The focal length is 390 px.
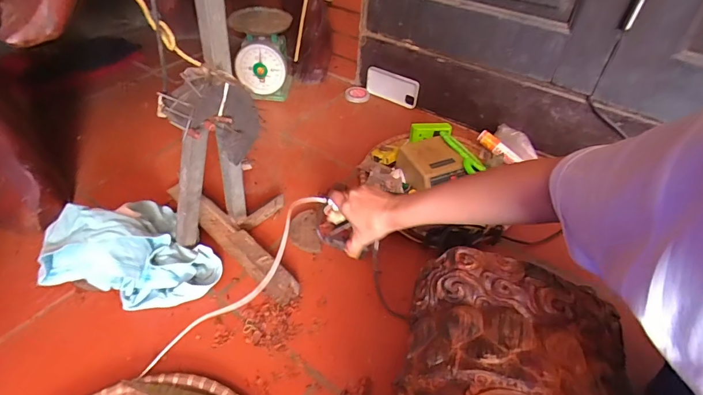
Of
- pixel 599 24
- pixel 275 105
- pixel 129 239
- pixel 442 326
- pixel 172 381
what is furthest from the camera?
pixel 275 105

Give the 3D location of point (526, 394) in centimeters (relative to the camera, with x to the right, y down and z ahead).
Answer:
(16.1, 18.1, 35.8)

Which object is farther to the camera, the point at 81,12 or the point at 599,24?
the point at 81,12

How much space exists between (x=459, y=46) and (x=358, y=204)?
0.620 meters

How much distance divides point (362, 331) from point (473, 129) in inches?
24.54

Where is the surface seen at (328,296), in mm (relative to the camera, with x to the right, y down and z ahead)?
(-38, 166, 650)

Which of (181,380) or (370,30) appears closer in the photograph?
(181,380)

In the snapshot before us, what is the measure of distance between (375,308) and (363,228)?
15.0 centimetres

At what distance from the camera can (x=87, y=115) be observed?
3.074 feet

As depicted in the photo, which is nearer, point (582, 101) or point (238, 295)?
point (238, 295)

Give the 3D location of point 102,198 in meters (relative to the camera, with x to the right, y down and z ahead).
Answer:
(-0.516, 0.003, 0.808)

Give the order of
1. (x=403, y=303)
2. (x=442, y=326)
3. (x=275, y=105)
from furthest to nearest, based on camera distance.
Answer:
(x=275, y=105), (x=403, y=303), (x=442, y=326)

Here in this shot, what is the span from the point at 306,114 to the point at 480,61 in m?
0.456

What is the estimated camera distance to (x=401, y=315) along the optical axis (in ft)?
2.069

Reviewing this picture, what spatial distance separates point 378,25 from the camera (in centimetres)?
104.9

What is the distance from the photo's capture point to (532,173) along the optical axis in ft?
1.432

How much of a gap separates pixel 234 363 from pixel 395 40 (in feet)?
2.782

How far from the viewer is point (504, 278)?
0.442 meters

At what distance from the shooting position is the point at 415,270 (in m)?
0.676

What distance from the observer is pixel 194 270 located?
64.4cm

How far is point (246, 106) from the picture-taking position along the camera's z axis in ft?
1.768

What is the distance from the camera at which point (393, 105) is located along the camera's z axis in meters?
1.082

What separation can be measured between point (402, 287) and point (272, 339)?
225mm
